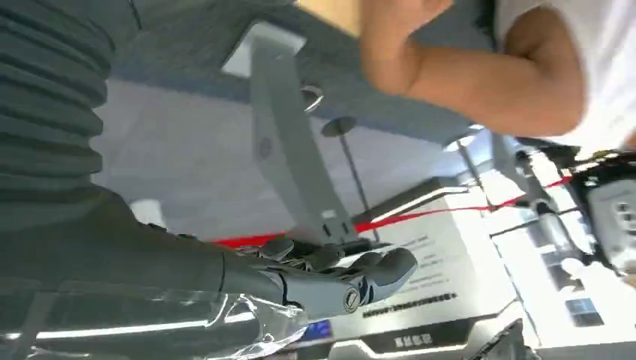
For this image, determine the depth of the spot at pixel (298, 232).
[a] 0.61 m [b] 0.86 m [c] 0.44 m [d] 1.21 m
[d] 1.21 m
How far into the scene is the spot at pixel (465, 124), counting from the camera?
[a] 3.55 m [b] 7.57 m
[a] 3.55 m
If you measured from the camera, would the spot at pixel (307, 215) or the spot at pixel (549, 204) be closer?
[a] the spot at pixel (549, 204) [b] the spot at pixel (307, 215)
[b] the spot at pixel (307, 215)
What distance separates the spot at pixel (137, 204) from the camera?
[a] 0.65 m [b] 0.31 m [c] 1.34 m [d] 2.79 m
[d] 2.79 m
